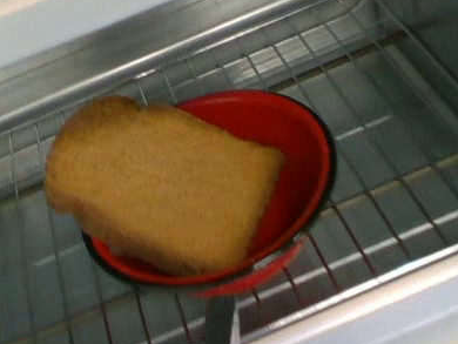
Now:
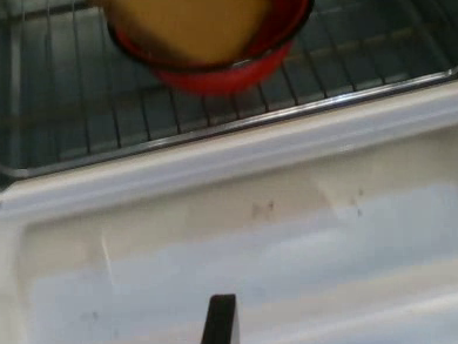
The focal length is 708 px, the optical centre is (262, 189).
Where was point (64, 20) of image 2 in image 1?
[35, 200]
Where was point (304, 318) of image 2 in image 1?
out of view
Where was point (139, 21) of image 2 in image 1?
[119, 222]
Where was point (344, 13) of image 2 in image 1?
[369, 136]
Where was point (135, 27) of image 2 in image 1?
[116, 231]
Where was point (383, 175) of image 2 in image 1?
out of view
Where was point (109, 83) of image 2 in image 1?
[99, 280]
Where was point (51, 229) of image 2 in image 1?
out of view
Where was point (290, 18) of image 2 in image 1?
[310, 179]
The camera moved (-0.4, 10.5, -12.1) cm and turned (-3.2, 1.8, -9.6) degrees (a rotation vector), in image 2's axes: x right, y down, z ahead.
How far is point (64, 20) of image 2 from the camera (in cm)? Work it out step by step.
Match in image 1: (35, 200)
Lens distortion: small
With the camera's turn undone = (35, 200) rotated by (3.2, -1.8, 9.6) degrees = (14, 120)
Parallax in y = 120 - 20 = 100 px
Pixels from centre = 120 - 189 = -69 px
Depth = (focal length * move down - pixels from centre * move ahead) / parallax = (708 * 10.5 - (-69) * (-12.1)) / 100 = (7434 - 834.9) / 100 = 6599.1 / 100 = 66.0 cm
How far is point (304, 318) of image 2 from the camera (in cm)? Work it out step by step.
Match in image 1: out of view, so can't triangulate
Depth by eye ≈ 31.2 cm
